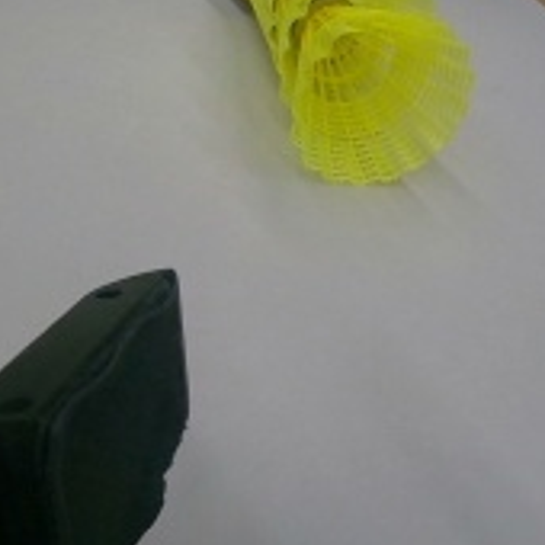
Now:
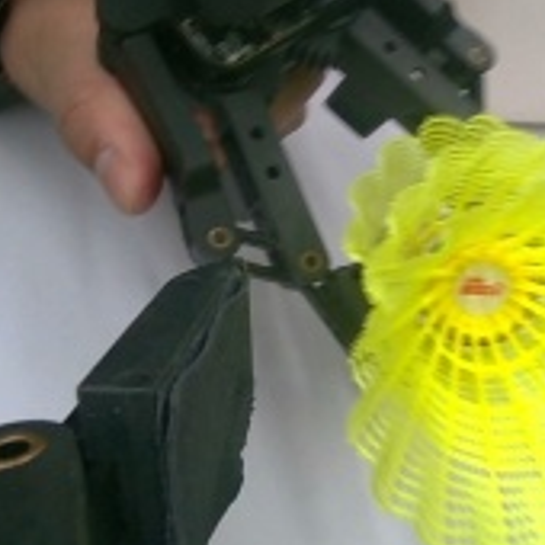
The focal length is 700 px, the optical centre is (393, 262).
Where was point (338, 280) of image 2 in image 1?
moved
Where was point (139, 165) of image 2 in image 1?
out of view
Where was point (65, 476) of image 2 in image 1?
on the gripper
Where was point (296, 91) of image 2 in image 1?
out of view
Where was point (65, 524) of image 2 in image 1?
on the gripper
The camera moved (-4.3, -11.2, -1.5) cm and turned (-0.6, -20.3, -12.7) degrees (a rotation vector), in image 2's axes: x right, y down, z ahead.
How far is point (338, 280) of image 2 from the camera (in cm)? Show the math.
In image 1: it moved, so can't triangulate
Depth by eye ≈ 17.4 cm
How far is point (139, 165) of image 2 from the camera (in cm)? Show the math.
In image 1: out of view, so can't triangulate
Depth by eye ≈ 16.8 cm
